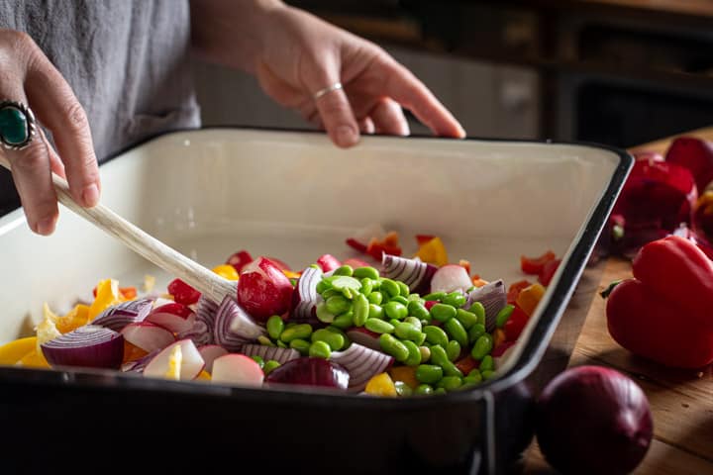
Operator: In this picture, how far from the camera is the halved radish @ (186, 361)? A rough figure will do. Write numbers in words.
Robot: Ninety-four centimetres
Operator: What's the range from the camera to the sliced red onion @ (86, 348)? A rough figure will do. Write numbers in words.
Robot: One hundred centimetres
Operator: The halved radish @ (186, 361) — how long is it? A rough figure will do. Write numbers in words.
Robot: Four centimetres
